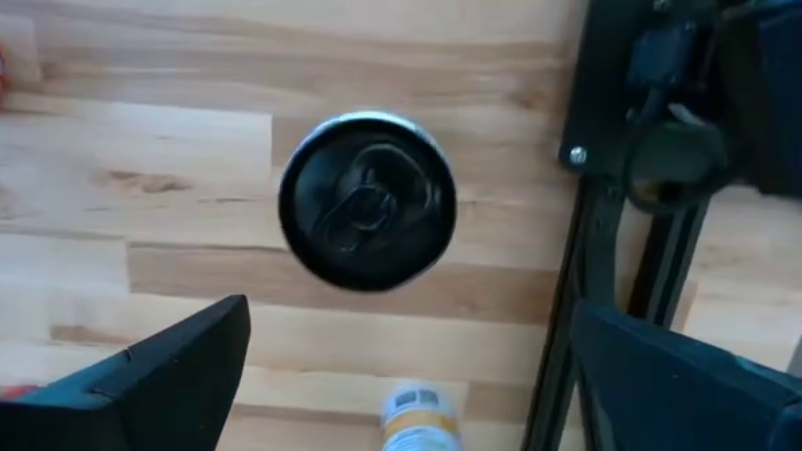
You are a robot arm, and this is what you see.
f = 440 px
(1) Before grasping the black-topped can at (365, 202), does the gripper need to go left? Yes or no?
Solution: yes
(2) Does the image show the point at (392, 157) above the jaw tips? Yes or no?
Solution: Yes.
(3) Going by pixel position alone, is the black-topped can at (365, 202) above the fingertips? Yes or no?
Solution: Yes.
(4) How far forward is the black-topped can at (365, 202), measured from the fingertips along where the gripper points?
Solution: Approx. 3.2 centimetres.
